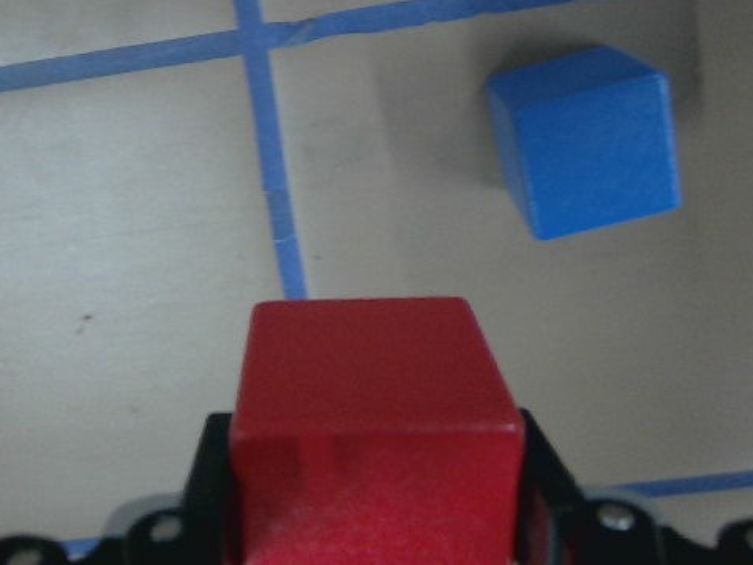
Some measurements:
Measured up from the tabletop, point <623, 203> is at 5 centimeters.
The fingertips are 15 centimeters off the tabletop.
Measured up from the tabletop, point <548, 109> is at 5 centimeters.
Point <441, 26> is 0 centimeters above the tabletop.
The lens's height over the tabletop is 28 centimeters.
